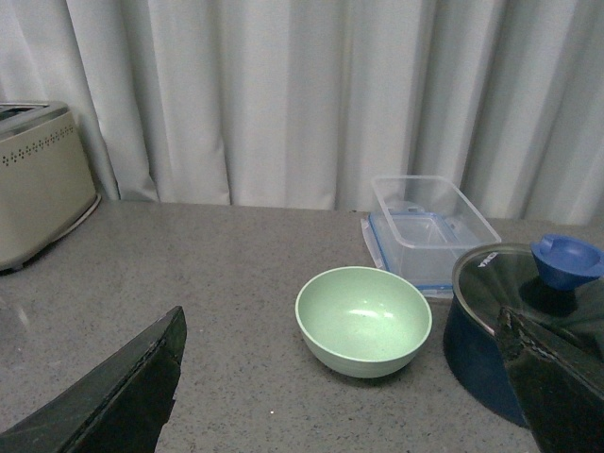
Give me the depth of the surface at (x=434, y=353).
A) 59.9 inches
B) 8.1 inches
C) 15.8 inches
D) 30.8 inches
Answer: C
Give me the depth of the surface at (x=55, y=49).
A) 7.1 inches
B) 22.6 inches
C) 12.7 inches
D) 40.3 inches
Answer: B
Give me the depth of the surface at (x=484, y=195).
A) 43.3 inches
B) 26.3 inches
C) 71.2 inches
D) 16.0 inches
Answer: B
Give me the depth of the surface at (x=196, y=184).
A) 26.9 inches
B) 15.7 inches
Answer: A
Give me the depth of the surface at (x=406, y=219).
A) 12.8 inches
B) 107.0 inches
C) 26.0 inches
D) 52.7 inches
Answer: C
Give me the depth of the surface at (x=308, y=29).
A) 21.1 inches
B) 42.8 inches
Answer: A
